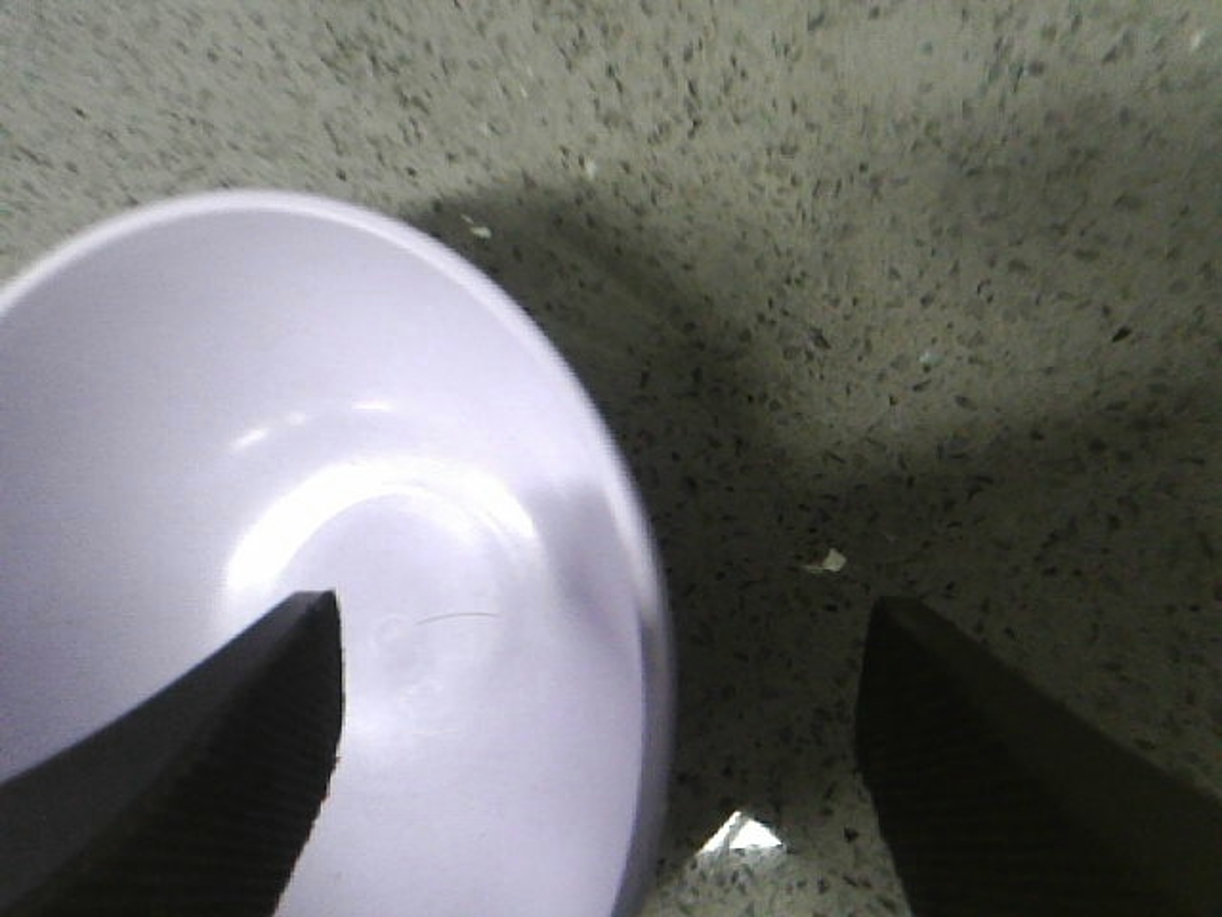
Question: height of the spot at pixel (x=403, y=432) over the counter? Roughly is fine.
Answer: ~16 millimetres

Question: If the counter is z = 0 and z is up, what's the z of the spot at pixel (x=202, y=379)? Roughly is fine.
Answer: ~29 millimetres

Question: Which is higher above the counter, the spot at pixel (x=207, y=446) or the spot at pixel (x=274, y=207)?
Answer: The spot at pixel (x=274, y=207)

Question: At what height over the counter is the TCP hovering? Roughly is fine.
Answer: ~38 millimetres

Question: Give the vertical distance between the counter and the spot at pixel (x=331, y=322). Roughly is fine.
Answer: ~34 millimetres

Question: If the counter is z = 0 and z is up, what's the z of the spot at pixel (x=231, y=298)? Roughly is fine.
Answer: ~39 millimetres

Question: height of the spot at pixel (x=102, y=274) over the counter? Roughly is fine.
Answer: ~50 millimetres

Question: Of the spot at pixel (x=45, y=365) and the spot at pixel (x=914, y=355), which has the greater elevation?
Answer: The spot at pixel (x=45, y=365)

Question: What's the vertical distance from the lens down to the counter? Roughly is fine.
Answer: ~155 millimetres

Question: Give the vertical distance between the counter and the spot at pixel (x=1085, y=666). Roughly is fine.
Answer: ~0 millimetres

